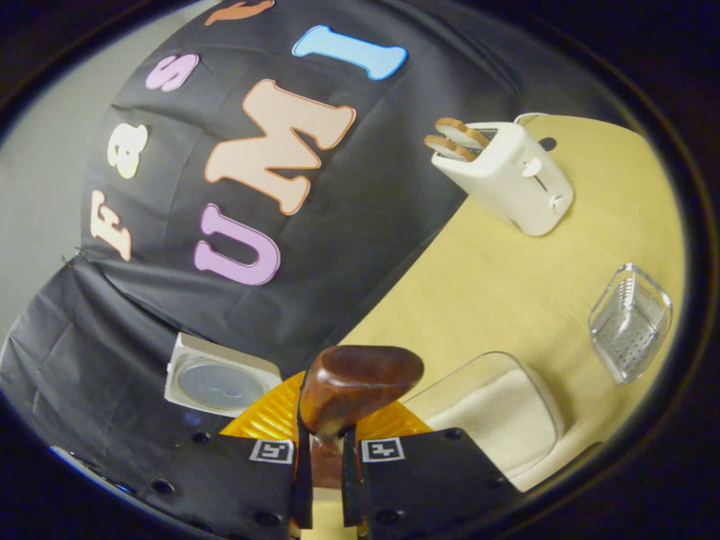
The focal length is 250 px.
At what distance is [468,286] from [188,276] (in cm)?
79.4

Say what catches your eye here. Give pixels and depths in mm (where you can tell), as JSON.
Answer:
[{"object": "spoon", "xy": [360, 382], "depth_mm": 61}, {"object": "cooker lid", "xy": [217, 382]}, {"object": "wire chopstick holder", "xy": [630, 322]}, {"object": "white toaster", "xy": [510, 176], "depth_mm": 246}]

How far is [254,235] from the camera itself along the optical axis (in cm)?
60.8

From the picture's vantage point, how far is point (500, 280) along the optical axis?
0.36m

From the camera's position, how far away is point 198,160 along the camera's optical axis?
1.599ft

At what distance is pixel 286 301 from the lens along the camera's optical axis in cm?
72.1

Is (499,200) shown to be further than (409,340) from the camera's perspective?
No

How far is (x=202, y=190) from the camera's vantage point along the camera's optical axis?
1.714 feet

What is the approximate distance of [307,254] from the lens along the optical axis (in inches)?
25.80

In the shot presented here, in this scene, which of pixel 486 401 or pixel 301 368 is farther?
pixel 301 368

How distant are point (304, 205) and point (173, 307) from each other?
2.161 ft

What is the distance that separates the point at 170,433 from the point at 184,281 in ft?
2.20

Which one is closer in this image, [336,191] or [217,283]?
[336,191]

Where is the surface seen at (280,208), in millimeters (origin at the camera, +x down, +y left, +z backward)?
(-184, 203, -582)

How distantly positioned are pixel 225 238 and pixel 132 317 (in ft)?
2.10

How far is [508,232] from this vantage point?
15.44 inches

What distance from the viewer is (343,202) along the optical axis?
598 millimetres

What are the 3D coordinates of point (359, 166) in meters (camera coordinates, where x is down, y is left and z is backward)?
(-0.294, -0.007, -0.553)
